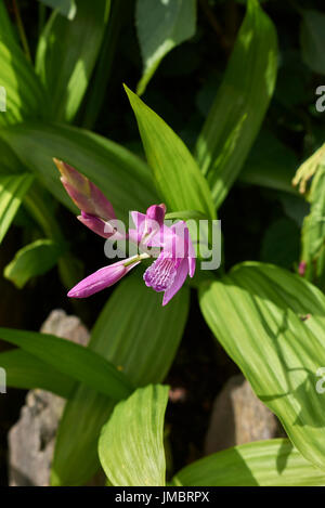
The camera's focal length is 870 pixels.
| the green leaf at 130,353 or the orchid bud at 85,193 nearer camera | The orchid bud |
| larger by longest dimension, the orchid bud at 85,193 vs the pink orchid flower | The pink orchid flower |
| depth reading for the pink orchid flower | 19 inches |
